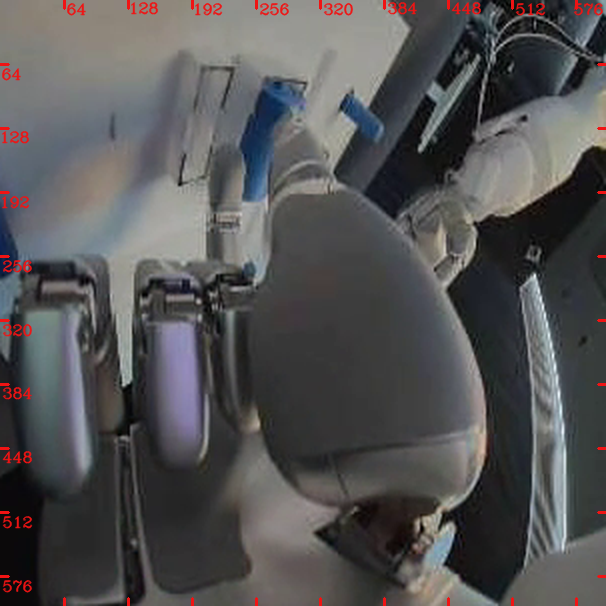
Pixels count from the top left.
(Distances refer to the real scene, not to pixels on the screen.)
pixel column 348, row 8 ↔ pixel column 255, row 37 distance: 3.5 inches
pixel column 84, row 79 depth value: 2.3 inches
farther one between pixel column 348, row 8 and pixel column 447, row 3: pixel column 447, row 3
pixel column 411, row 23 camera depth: 8.8 inches
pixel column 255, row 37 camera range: 4.1 inches
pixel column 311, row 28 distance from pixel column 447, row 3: 13.0 inches
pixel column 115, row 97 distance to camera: 2.9 inches
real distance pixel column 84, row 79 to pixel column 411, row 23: 12.8 inches
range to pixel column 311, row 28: 5.1 inches
